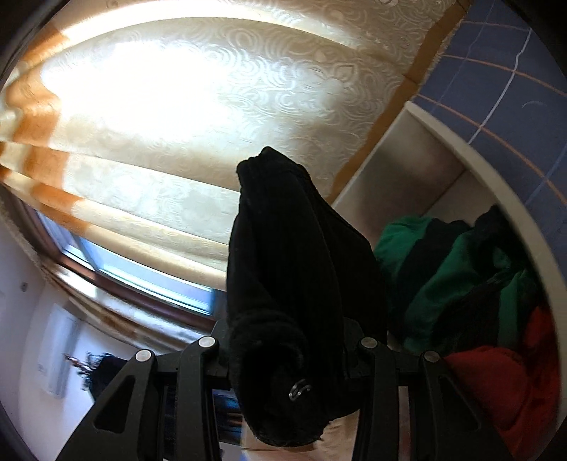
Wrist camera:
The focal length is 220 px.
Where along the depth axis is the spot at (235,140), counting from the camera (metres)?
I'd estimate 0.292 m.
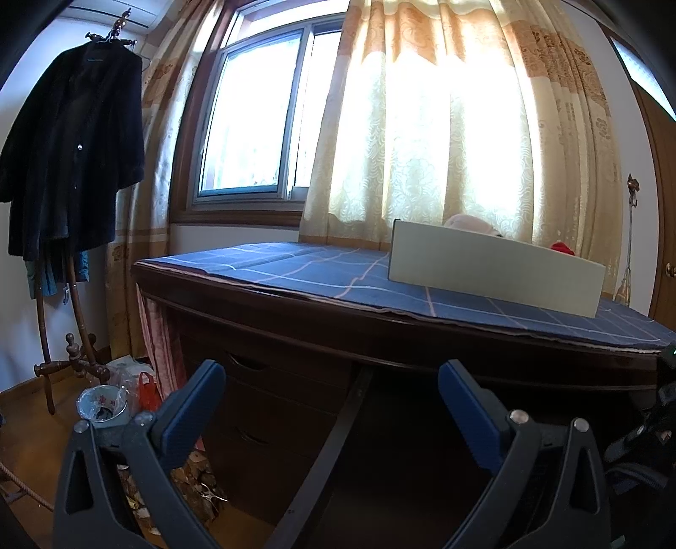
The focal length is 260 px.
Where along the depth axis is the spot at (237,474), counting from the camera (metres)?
I'd estimate 0.430 m.
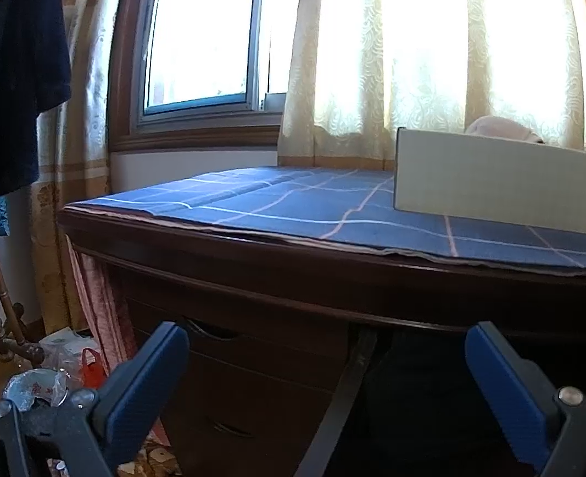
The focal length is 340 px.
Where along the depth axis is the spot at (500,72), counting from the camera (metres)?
I'd estimate 0.559 m.
